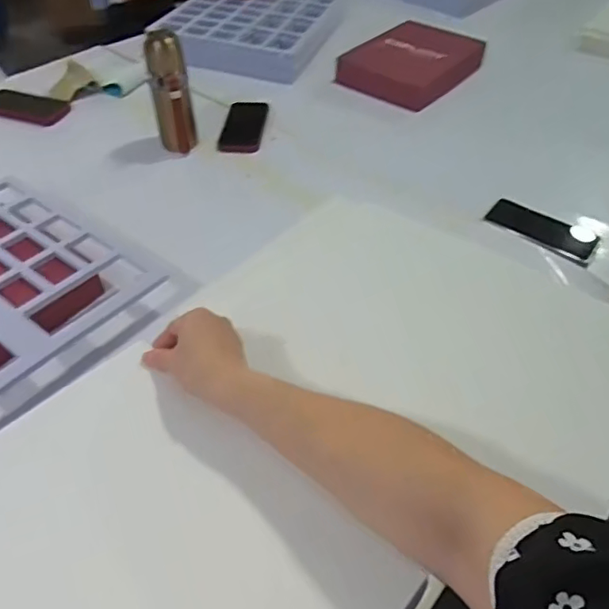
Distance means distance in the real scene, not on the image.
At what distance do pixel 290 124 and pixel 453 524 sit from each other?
87.9cm

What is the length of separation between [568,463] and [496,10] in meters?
1.329

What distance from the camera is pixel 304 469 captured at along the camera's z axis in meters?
0.406

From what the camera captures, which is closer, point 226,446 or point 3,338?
point 226,446

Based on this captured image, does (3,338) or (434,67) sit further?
(434,67)

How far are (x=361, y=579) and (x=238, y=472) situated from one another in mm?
121

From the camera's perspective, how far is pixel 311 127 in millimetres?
1057

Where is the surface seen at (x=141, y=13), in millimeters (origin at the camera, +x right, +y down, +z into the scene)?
(-464, -828, 1557)

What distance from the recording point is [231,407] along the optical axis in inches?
17.49

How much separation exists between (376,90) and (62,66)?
665mm

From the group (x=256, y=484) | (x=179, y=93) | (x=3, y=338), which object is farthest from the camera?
(x=179, y=93)

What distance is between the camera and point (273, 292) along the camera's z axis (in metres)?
0.757

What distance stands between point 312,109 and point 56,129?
1.628 feet

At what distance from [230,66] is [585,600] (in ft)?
3.979

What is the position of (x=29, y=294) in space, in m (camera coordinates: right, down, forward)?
(-0.330, -0.012, 0.656)

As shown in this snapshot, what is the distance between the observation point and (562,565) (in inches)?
10.01

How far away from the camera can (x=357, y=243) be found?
78.0 centimetres

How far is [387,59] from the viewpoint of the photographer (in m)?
1.151

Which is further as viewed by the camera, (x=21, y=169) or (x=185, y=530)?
(x=21, y=169)

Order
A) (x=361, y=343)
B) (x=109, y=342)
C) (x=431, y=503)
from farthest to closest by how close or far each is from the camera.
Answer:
(x=361, y=343) → (x=109, y=342) → (x=431, y=503)

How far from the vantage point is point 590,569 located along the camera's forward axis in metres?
0.248

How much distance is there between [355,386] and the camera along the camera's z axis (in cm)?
77.8

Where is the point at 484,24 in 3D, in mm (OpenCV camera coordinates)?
(514, -799, 1557)
